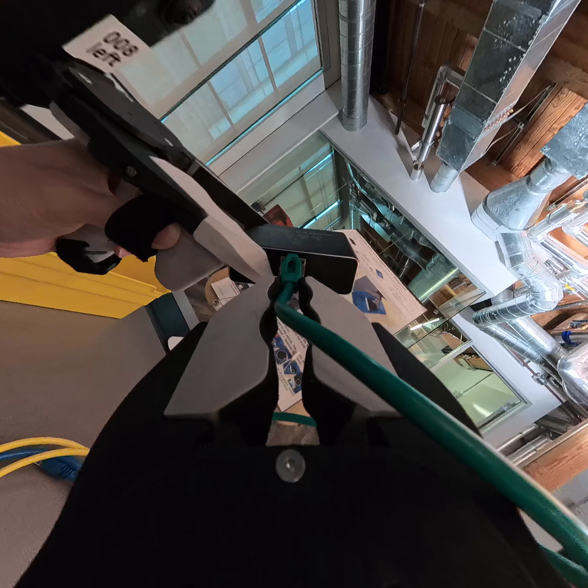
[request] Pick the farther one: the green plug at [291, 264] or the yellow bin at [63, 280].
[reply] yellow bin
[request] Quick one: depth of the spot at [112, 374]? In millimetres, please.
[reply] 360
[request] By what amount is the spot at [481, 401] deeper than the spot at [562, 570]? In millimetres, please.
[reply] 3809
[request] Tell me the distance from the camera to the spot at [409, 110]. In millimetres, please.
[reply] 3102
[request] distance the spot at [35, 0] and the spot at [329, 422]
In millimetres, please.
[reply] 207
